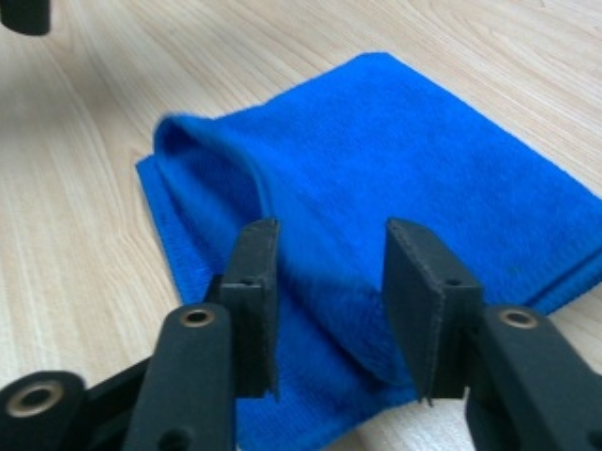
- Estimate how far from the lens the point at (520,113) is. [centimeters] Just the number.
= 21.4
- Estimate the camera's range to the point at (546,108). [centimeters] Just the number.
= 21.5
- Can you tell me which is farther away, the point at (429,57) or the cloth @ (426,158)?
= point at (429,57)
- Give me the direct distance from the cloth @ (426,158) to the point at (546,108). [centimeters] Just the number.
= 9.3
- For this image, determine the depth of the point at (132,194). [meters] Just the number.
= 0.202
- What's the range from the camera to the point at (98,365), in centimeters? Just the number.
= 14.9
